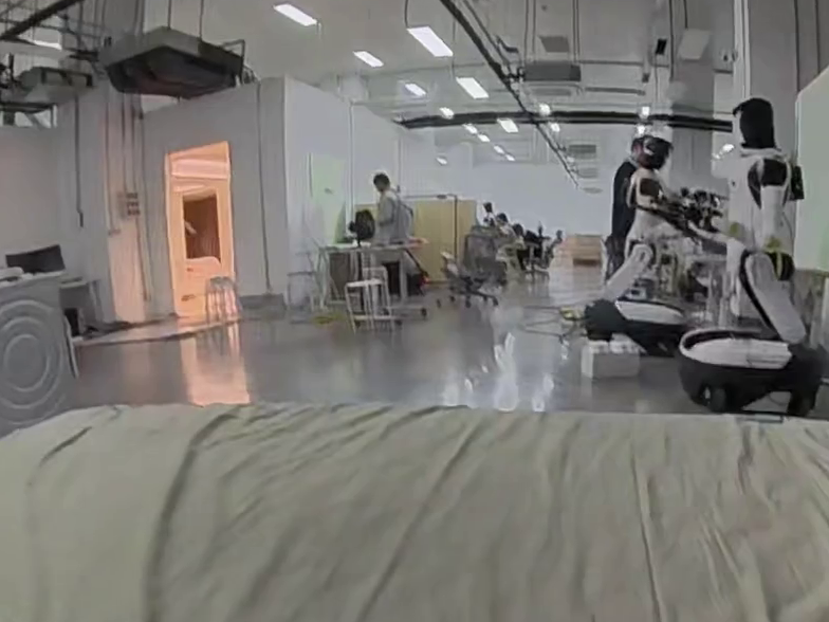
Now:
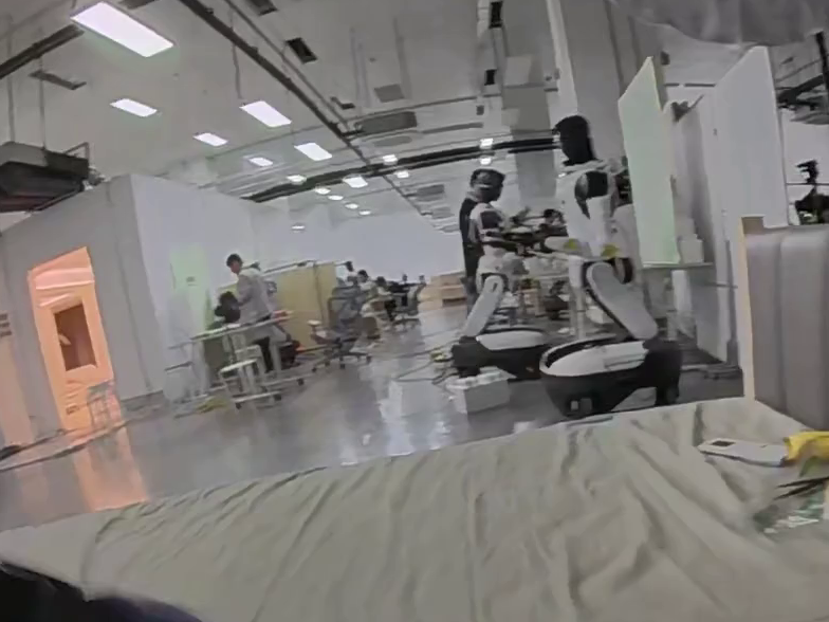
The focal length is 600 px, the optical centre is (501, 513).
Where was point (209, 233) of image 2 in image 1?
[355, 149]
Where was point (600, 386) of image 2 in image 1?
[736, 380]
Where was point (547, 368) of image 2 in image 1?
[686, 350]
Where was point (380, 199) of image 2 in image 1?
[528, 147]
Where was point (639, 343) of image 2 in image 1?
[784, 344]
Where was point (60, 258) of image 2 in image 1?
[200, 149]
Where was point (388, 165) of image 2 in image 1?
[543, 115]
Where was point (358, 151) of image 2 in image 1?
[516, 96]
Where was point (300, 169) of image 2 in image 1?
[454, 103]
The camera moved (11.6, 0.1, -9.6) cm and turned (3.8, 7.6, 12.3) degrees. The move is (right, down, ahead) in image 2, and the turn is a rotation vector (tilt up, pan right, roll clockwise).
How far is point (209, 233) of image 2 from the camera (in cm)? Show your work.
Same point in image 1: (355, 149)
Lens distortion: too large to triangulate
Depth ~ 679.7 cm
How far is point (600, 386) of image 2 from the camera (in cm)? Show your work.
Same point in image 1: (736, 380)
Lens distortion: too large to triangulate
Depth ~ 286.6 cm
